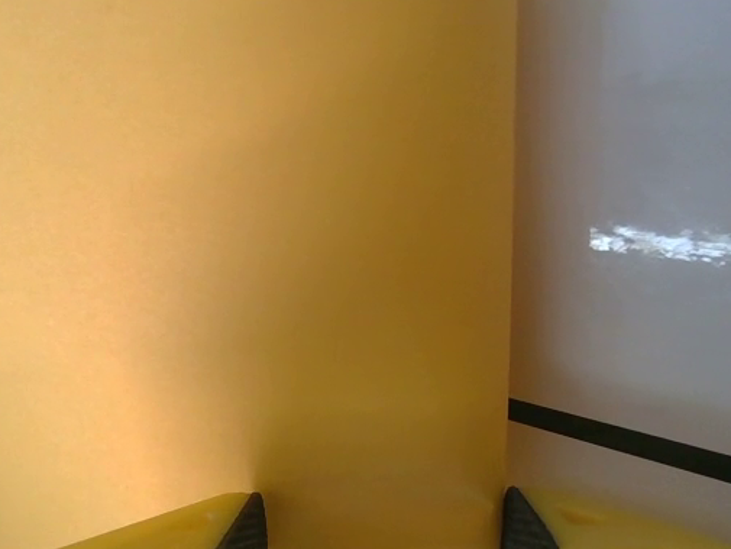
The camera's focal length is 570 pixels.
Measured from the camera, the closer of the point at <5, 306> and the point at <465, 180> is the point at <465, 180>.
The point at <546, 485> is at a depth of 96 mm.
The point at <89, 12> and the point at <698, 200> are 91 mm apart.
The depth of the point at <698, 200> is 77 mm.
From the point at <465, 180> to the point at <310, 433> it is 48 mm.
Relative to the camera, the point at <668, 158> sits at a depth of 79 mm.
